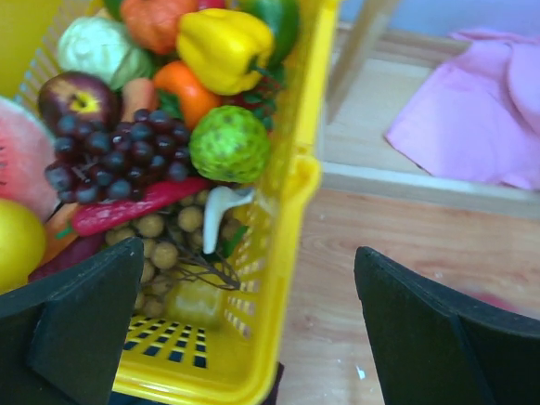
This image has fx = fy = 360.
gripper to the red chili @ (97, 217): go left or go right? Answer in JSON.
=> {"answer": "left"}
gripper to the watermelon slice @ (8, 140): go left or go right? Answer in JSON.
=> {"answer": "left"}
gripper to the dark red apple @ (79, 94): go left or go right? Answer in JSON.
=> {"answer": "left"}
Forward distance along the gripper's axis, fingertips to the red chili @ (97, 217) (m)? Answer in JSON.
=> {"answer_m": 0.127}
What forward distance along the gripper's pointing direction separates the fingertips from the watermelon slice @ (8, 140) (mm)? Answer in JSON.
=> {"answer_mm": 175}
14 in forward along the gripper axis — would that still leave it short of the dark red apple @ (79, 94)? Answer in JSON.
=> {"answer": false}
